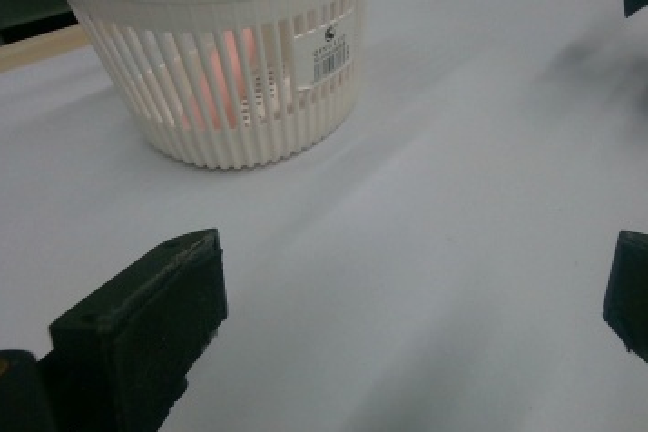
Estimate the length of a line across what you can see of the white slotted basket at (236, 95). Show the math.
Real size ≈ 13.4 cm
Edge pixels: (115, 84), (358, 84)
Apparent size = 358 - 115 = 243 px
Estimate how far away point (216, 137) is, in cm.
20.9
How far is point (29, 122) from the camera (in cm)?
25.4
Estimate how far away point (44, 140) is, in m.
0.24
